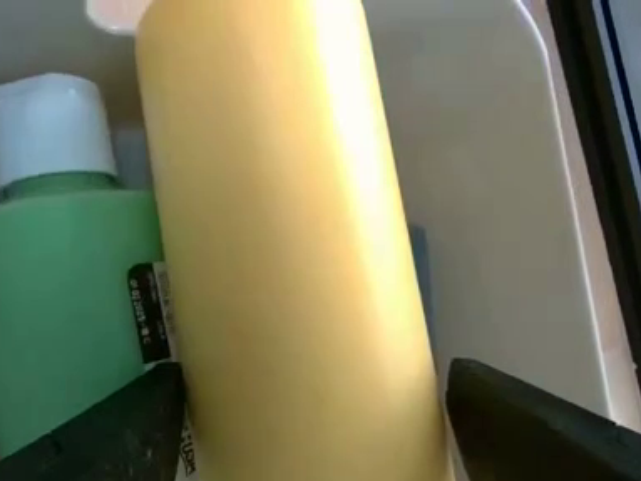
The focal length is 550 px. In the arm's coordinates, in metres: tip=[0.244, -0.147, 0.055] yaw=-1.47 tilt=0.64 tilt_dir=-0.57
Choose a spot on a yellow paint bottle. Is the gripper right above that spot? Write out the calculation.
Yellow paint bottle: at (280, 218)
Spot straight below the gripper: (330, 390)
Error right in the picture ≈ -0.018 m
Error up in the picture ≈ 0.029 m
Picture right, in the arm's axes = (cos(yaw), sin(yaw)) = (cos(-1.47), sin(-1.47)) = (0.101, -0.995)
Picture up, in the arm's axes = (-sin(yaw), cos(yaw)) = (0.995, 0.101)
Move = error right · picture right + error up · picture up = -0.018 · (0.101, -0.995) + 0.029 · (0.995, 0.101) = (0.027, 0.021) m
Goal = tip + move = (0.244, -0.147) + (0.027, 0.021) = (0.271, -0.126) m
Distance to move = √(0.027² + 0.021²) = 0.034 m
Lined up (within 0.02 m)? 0.034 ≥ 0.02, so no
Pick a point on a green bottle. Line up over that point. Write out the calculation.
Green bottle: at (54, 287)
Spot straight below the gripper: (330, 390)
Error right in the picture ≈ -0.051 m
Error up in the picture ≈ 0.019 m
Picture right, in the arm's axes = (cos(yaw), sin(yaw)) = (cos(-1.47), sin(-1.47)) = (0.101, -0.995)
Picture up, in the arm's axes = (-sin(yaw), cos(yaw)) = (0.995, 0.101)
Move = error right · picture right + error up · picture up = -0.051 · (0.101, -0.995) + 0.019 · (0.995, 0.101) = (0.014, 0.053) m
Goal = tip + move = (0.244, -0.147) + (0.014, 0.053) = (0.258, -0.094) m
Distance to move = √(0.014² + 0.053²) = 0.055 m
Lined up before moving (within 0.02 m)? 0.055 ≥ 0.02, so no
